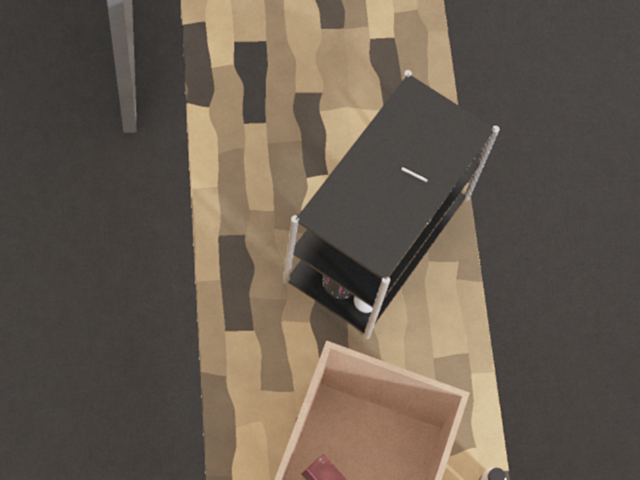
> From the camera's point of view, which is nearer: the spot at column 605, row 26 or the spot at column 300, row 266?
The spot at column 300, row 266.
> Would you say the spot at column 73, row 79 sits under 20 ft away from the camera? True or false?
True.
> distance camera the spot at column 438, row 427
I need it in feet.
Around 8 ft.
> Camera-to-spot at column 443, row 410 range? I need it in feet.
Around 8 ft.
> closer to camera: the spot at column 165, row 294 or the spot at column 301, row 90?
The spot at column 301, row 90.
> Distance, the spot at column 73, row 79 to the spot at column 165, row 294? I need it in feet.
Around 2 ft.
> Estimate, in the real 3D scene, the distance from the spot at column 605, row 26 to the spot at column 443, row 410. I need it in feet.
Around 5 ft.
